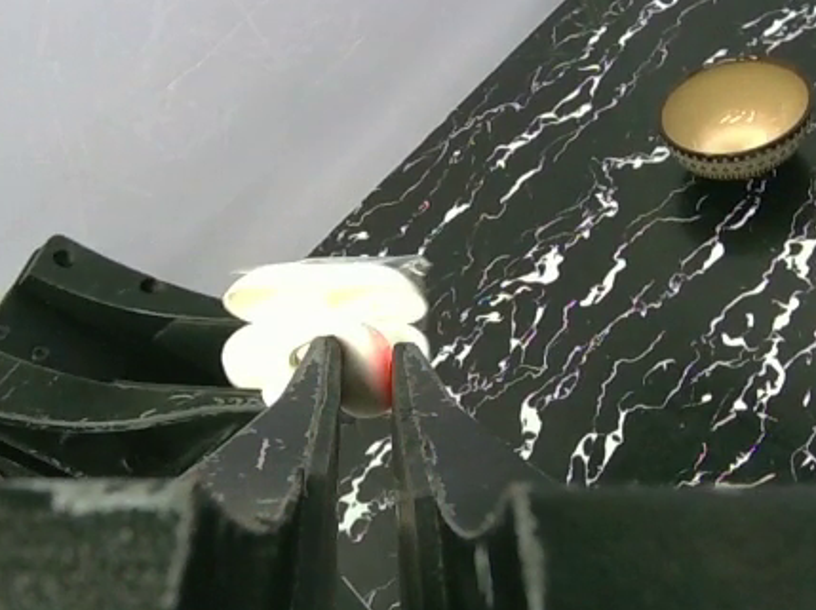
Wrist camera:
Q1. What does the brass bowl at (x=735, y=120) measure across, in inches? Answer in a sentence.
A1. A grasp on the brass bowl at (x=735, y=120) requires a jaw opening of about 4.2 inches.

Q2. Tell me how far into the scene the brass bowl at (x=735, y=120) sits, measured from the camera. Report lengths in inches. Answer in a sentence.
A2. The camera is separated from the brass bowl at (x=735, y=120) by 23.8 inches.

